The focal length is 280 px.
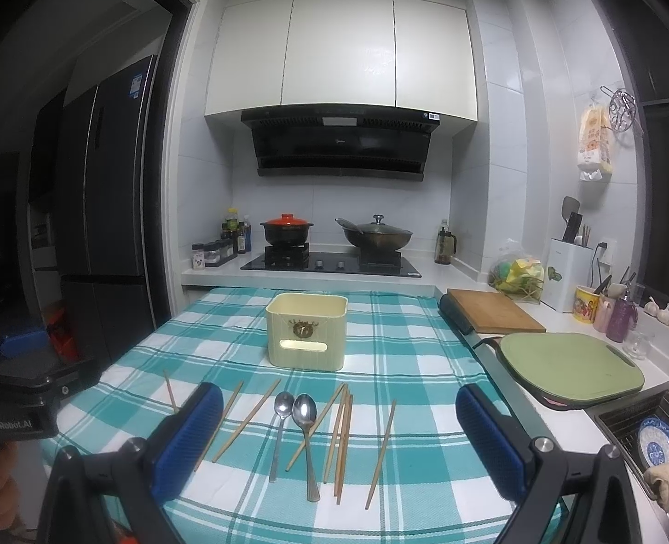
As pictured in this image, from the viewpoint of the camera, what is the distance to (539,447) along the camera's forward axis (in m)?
0.056

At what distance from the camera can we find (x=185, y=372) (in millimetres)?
511

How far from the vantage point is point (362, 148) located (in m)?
1.310

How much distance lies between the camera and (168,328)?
27.60 inches

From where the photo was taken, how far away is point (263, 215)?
62.22 inches

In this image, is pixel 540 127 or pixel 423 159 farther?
pixel 423 159

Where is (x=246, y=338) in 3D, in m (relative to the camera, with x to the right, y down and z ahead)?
(-0.226, 0.165, 0.684)

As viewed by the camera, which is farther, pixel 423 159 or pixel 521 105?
pixel 423 159

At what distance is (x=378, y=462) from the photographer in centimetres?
32.5

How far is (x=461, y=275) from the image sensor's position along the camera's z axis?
1179mm

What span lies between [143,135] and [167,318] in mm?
792

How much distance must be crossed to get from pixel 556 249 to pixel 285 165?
130.8cm

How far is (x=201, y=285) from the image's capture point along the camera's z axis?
42.10 inches

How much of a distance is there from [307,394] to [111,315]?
1257mm

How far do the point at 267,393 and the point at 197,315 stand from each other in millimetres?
462

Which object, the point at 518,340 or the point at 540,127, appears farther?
the point at 540,127

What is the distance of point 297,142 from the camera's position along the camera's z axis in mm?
1303

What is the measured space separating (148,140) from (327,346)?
3.490 ft

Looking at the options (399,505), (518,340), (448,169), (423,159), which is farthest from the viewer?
(448,169)

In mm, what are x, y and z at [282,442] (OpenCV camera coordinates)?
(-79, 251, 359)

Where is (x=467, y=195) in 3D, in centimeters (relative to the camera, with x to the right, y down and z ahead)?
(63.9, -38.4, 123.0)

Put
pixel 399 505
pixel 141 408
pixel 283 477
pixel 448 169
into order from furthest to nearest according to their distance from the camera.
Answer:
pixel 448 169, pixel 141 408, pixel 283 477, pixel 399 505

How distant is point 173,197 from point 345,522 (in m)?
1.147
